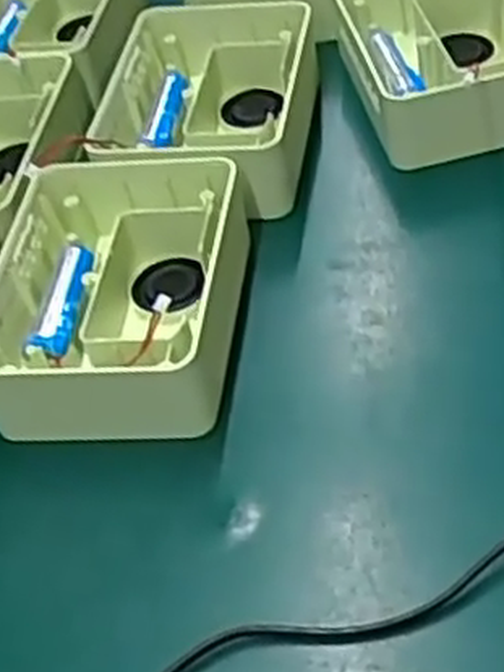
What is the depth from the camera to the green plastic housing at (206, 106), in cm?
59.3
